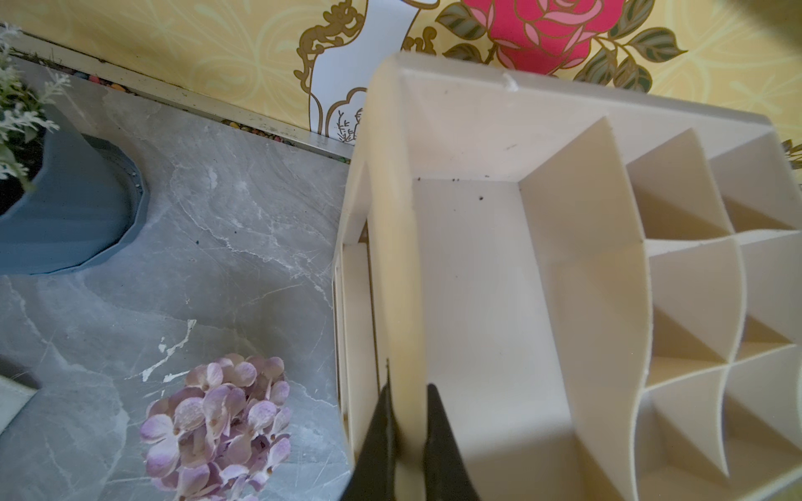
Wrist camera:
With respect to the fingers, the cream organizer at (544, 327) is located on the right.
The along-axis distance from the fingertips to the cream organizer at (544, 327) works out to 77 mm.
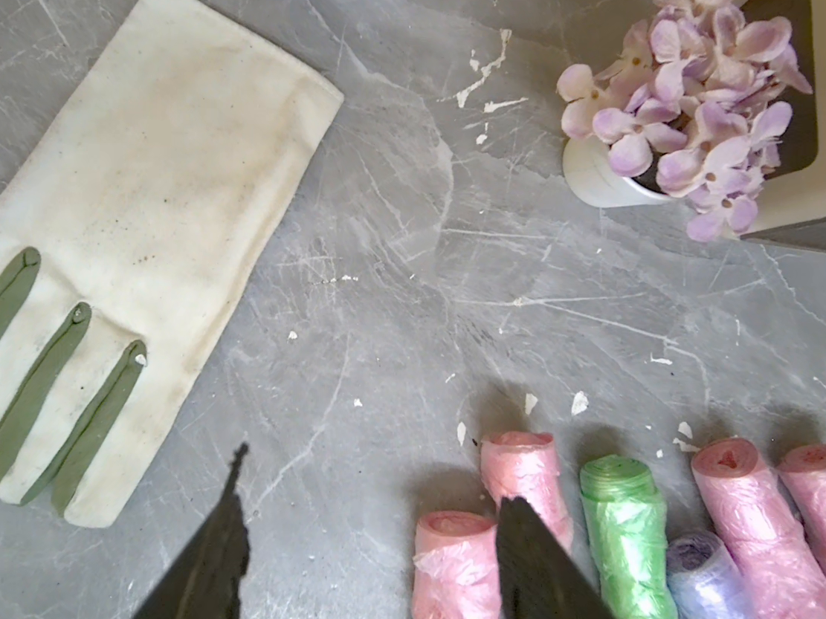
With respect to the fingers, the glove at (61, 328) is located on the left.
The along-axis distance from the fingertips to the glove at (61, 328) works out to 146 mm.
